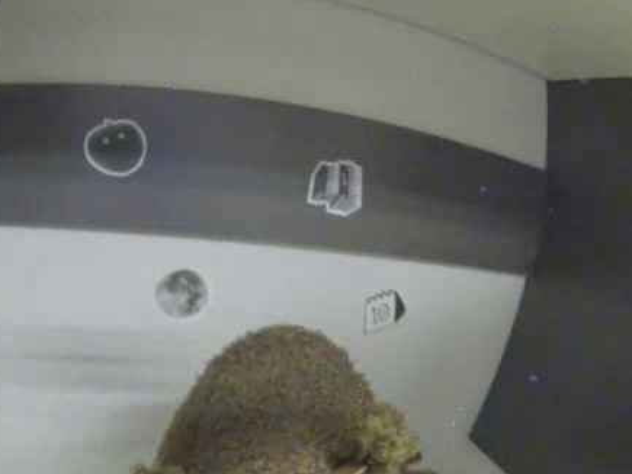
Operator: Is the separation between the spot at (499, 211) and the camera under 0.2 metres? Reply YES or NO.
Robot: NO.
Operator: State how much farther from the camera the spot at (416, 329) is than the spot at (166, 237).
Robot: 0.066 metres.
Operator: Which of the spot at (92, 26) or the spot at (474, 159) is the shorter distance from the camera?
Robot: The spot at (92, 26).
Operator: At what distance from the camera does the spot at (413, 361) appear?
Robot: 0.303 metres.
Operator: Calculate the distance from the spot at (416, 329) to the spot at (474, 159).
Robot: 0.129 metres.
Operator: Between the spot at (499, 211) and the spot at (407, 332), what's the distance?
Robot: 0.111 metres.
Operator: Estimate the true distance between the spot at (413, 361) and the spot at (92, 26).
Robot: 0.298 metres.
